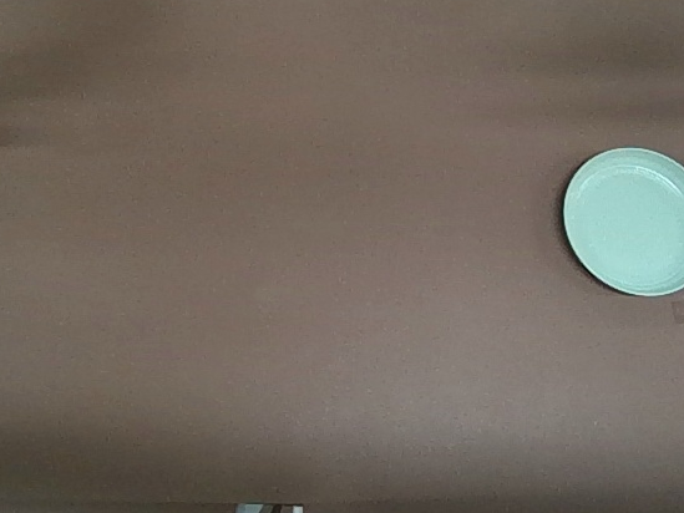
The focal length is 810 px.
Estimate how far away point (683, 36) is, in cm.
116.0
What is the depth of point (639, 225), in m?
1.066
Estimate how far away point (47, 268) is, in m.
1.057
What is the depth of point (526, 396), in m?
1.007
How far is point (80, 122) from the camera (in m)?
1.124
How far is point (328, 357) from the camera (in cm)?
102.1
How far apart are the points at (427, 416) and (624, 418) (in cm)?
24.1
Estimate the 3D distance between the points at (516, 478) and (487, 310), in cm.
20.1
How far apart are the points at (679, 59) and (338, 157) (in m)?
0.507
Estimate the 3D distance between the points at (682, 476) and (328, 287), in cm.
47.9
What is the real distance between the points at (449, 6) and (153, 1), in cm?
43.0
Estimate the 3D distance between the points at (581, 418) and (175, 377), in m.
0.503
